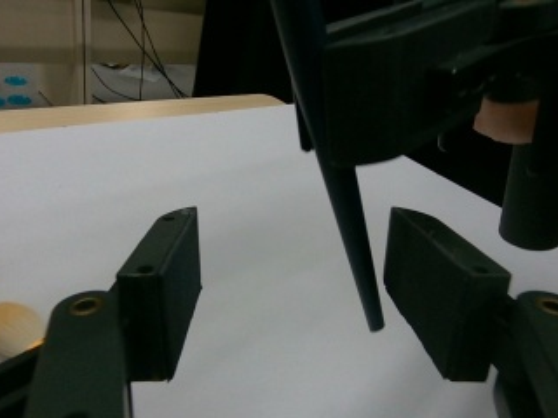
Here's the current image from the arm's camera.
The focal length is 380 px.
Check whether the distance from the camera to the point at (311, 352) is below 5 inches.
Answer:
no
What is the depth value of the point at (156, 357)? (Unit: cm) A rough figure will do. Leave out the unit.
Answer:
7
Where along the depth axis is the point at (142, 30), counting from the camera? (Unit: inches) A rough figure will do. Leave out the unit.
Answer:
61
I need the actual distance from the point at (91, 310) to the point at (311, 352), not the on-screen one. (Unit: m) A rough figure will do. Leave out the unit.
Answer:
0.20
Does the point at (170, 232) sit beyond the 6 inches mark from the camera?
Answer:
no
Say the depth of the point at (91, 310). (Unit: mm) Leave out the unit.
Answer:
64
